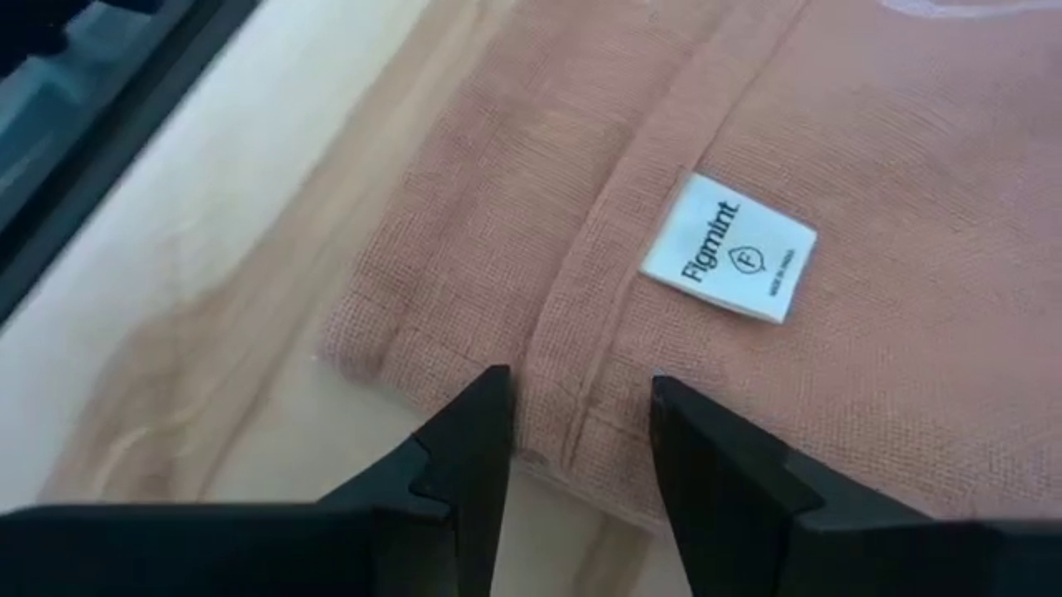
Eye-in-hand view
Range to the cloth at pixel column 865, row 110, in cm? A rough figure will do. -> 12
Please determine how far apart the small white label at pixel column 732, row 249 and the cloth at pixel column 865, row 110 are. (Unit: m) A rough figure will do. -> 0.05
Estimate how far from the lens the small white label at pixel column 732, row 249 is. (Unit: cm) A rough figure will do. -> 11
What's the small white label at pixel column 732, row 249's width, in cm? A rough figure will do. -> 3
